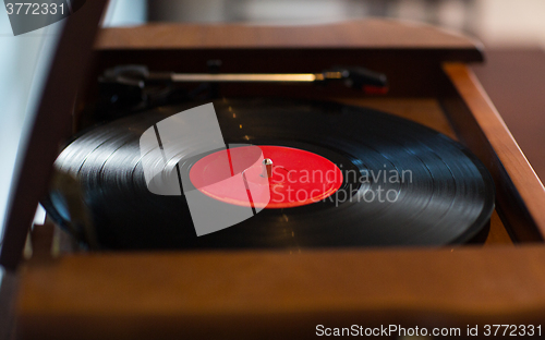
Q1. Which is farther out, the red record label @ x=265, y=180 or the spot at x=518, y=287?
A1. the red record label @ x=265, y=180

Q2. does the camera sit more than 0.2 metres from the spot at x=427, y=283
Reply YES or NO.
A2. YES

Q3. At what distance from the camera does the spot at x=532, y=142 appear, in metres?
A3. about 0.612 metres

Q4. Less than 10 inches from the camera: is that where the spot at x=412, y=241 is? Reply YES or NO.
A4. NO

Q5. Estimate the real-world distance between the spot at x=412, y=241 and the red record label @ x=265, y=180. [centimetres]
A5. about 11.9 centimetres

